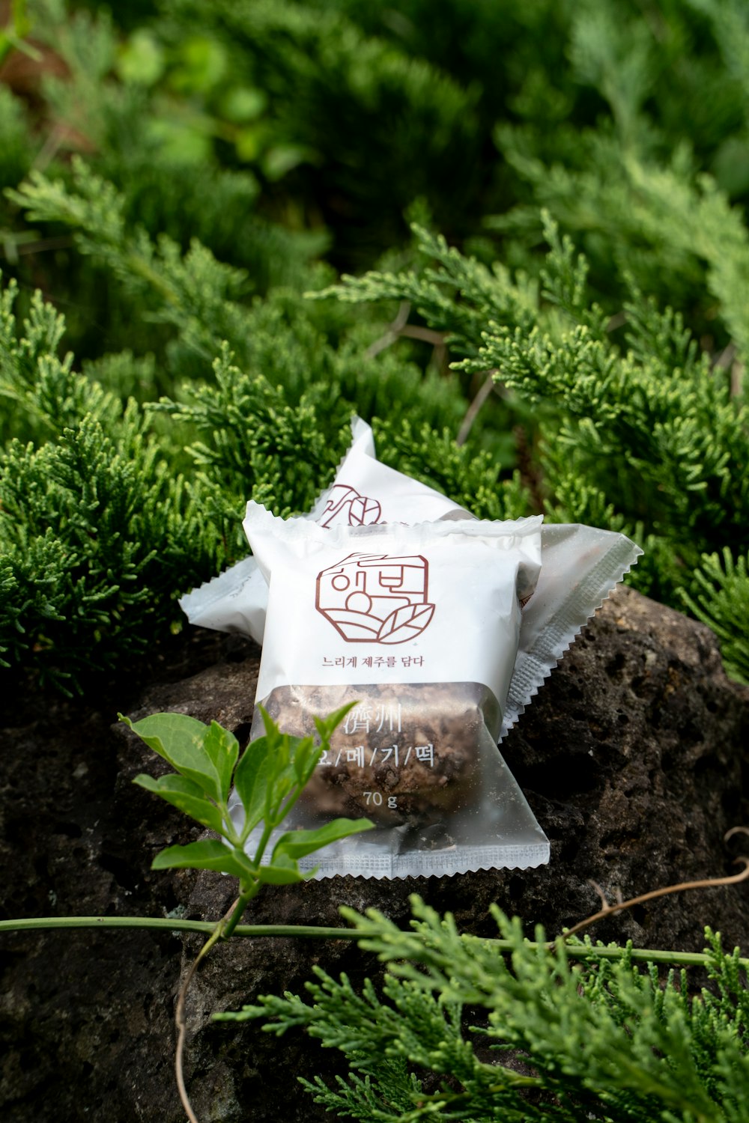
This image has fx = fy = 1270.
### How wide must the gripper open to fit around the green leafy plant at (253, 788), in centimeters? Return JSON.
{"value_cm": 6.4}

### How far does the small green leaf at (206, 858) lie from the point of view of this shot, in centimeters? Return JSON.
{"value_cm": 32.7}

